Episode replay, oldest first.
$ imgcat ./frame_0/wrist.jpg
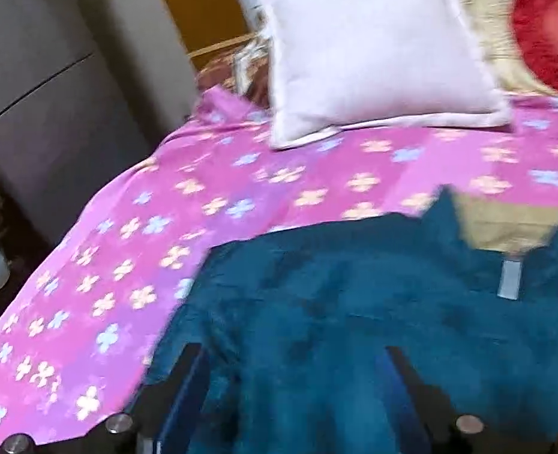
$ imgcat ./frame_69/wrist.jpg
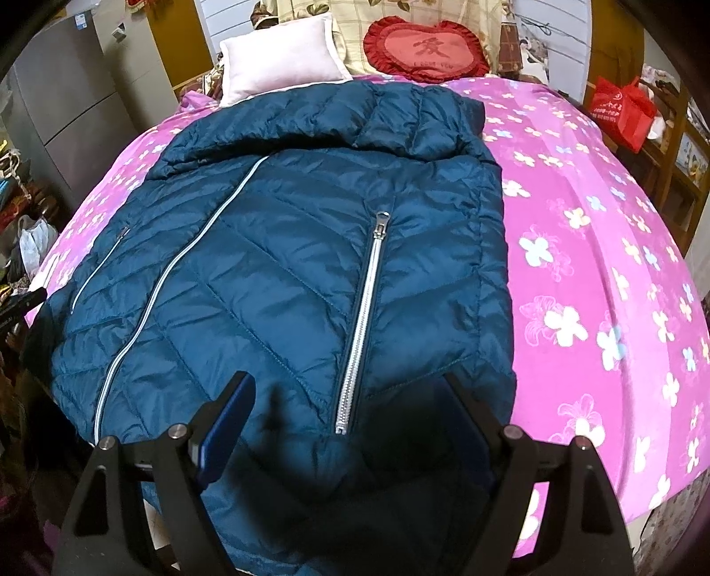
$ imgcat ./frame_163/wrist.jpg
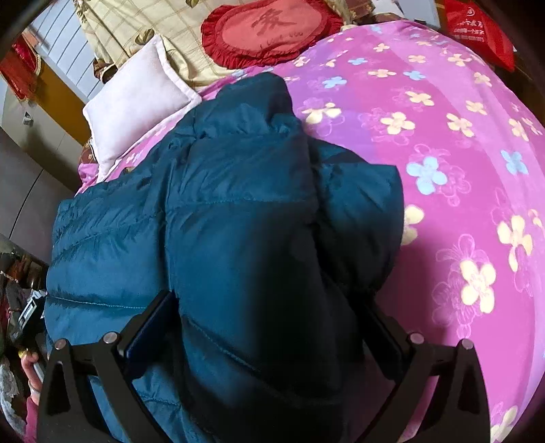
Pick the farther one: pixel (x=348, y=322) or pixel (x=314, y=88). pixel (x=314, y=88)
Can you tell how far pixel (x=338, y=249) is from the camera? about 0.096 meters
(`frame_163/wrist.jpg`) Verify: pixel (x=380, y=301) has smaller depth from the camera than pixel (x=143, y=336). no
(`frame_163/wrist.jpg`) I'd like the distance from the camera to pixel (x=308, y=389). about 0.061 meters
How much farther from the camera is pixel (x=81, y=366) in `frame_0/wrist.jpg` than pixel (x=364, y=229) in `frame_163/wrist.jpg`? 0.278 meters
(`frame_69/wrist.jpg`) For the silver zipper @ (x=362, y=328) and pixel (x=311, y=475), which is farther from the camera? the silver zipper @ (x=362, y=328)
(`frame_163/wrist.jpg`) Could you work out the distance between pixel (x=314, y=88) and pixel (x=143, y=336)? about 0.329 meters
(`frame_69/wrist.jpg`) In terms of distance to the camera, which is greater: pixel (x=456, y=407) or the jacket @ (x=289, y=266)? the jacket @ (x=289, y=266)
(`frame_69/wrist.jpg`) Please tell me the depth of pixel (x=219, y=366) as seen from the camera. about 0.153 meters
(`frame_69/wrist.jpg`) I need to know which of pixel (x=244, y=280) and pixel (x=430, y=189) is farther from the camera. pixel (x=430, y=189)
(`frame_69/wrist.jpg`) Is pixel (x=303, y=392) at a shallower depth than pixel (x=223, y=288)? yes
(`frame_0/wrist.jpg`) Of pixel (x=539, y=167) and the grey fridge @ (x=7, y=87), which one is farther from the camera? the grey fridge @ (x=7, y=87)
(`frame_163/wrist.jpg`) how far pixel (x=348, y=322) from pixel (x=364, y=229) about 0.046 meters
